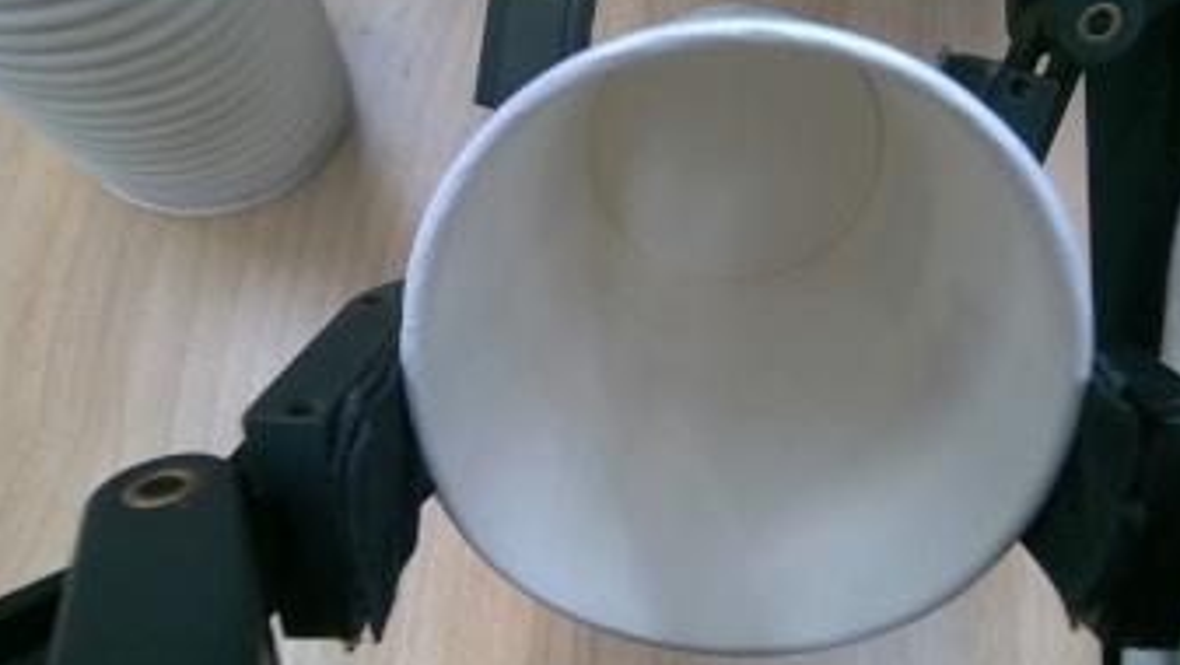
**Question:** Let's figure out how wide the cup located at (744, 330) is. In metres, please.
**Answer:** 0.068 metres

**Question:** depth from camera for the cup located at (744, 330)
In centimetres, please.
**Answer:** 13.5 centimetres

